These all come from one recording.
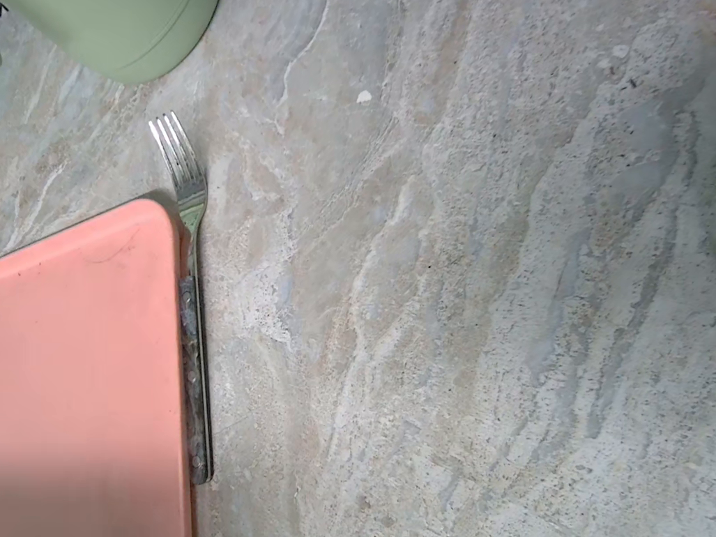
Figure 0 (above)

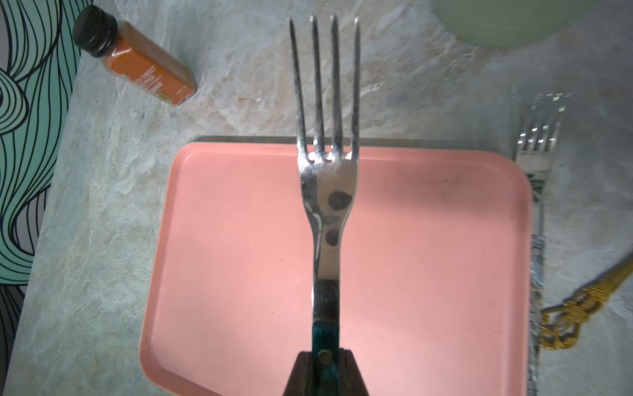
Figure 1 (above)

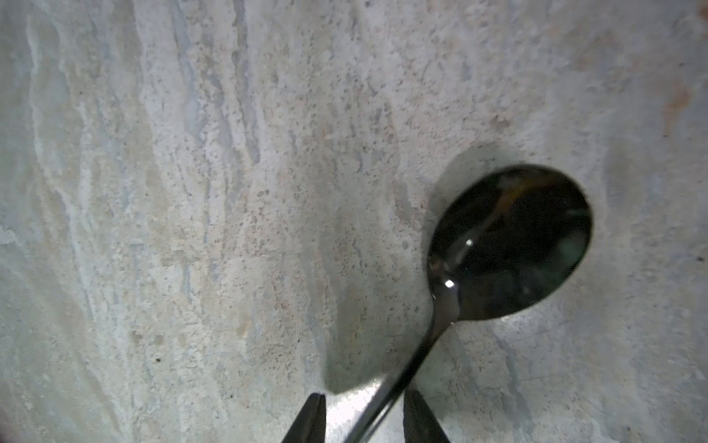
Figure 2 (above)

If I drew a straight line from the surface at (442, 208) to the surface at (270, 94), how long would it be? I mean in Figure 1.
0.194 metres.
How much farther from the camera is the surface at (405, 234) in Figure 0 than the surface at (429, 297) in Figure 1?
0.045 metres.
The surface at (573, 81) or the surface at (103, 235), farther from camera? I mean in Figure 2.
The surface at (103, 235).
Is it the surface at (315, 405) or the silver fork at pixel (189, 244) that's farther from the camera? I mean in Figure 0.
The silver fork at pixel (189, 244).
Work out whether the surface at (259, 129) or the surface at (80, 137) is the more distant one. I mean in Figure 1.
The surface at (80, 137).
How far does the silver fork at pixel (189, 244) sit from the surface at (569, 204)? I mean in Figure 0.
0.204 metres.
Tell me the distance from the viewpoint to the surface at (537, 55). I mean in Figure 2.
0.072 metres.
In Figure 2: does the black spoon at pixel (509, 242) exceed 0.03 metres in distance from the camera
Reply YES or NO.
YES.
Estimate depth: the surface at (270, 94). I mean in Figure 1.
0.231 metres.
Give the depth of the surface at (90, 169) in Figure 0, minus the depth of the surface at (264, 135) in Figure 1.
0.083 metres.
